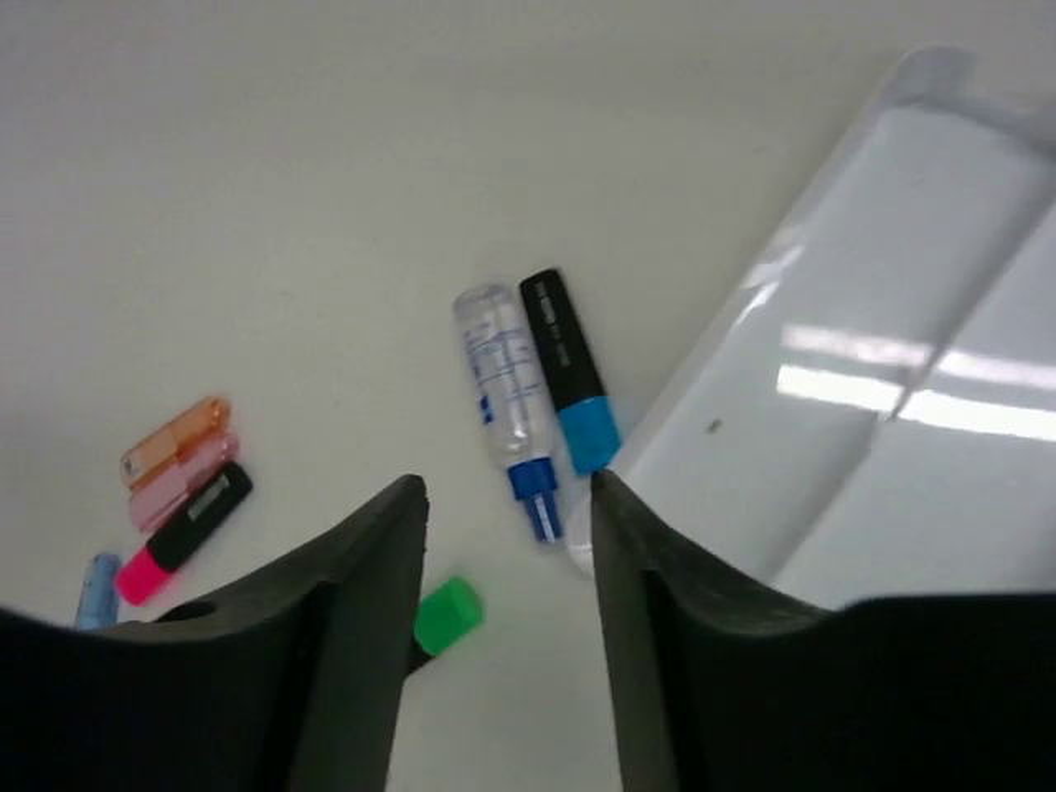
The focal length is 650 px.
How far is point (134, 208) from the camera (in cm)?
46.1
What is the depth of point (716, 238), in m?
0.317
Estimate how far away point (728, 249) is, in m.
0.315
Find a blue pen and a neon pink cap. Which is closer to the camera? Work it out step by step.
Blue pen: at (573, 380), depth ~ 31.4 cm
Neon pink cap: at (141, 576), depth ~ 38.5 cm
Depths: 31.4 < 38.5
Closer to the camera: blue pen
